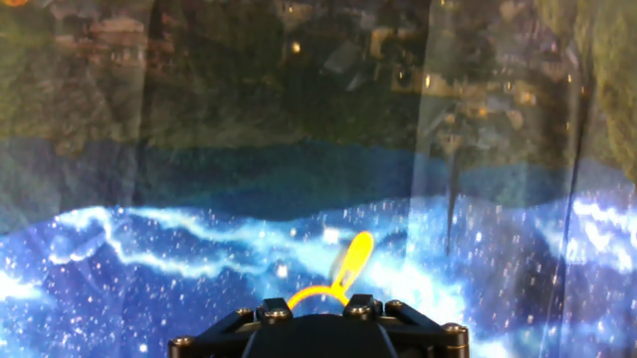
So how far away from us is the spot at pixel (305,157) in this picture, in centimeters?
It's about 35.4 centimeters away.
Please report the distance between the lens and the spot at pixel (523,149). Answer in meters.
0.369 meters, roughly.
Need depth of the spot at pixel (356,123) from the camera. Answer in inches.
Around 14.1 inches.
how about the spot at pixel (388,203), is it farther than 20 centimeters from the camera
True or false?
True
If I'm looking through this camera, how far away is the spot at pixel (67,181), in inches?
Estimated at 13.4 inches.
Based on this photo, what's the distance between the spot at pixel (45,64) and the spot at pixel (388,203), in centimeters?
Best guess: 28.2 centimeters.
